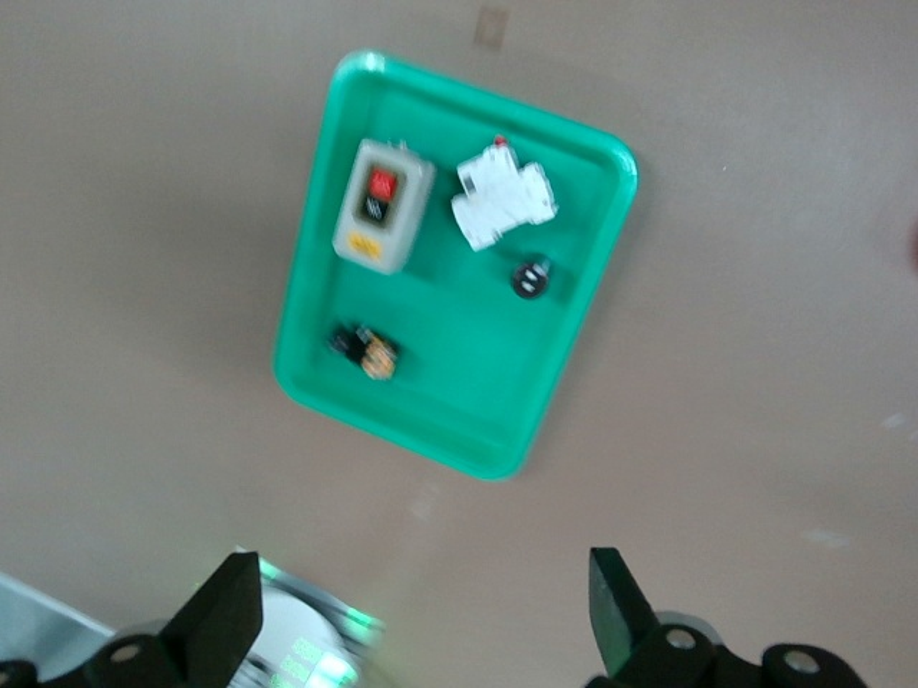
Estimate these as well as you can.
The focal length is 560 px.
[INFO] the green tray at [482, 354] side-to-side offset from the fingertips: 28 millimeters right.
[INFO] fingertip plane to the green tray: 367 millimeters.
